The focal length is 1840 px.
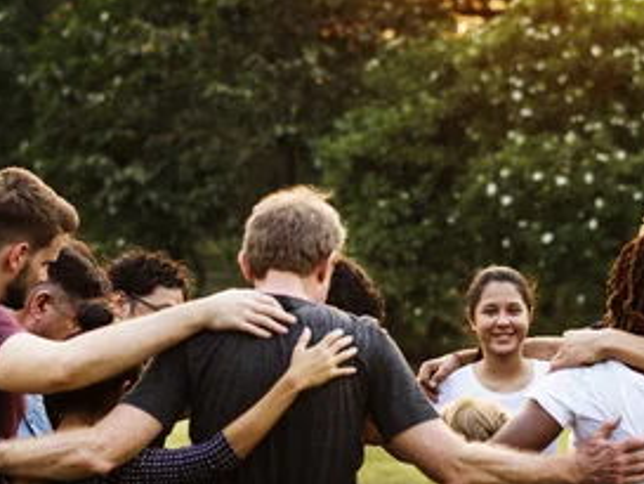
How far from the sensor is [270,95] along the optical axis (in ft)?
117

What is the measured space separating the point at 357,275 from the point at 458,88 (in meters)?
26.5

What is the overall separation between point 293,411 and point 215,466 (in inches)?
9.7

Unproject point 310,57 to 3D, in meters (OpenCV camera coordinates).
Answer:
(-0.23, -3.54, 35.41)

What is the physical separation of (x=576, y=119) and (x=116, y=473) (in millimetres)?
27258

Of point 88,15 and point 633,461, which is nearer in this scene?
point 633,461

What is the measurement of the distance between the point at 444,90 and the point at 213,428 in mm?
28401

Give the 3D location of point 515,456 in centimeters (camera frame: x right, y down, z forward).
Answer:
(52, 57, 493)

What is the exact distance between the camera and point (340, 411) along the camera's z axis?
4890 mm

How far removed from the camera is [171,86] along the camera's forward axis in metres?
36.5

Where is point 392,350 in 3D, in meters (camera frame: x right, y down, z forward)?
(0.19, 0.29, 4.95)

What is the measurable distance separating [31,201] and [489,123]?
91.8 feet

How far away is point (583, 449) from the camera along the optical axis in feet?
16.3

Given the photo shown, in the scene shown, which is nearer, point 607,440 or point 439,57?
point 607,440

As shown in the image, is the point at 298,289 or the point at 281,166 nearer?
the point at 298,289

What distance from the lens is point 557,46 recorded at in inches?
1274

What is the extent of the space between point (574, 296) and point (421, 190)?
11.5 feet

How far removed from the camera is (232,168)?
119 ft

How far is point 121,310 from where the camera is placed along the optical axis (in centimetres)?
648

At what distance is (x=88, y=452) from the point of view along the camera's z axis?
4.84 m

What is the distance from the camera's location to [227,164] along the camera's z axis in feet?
119
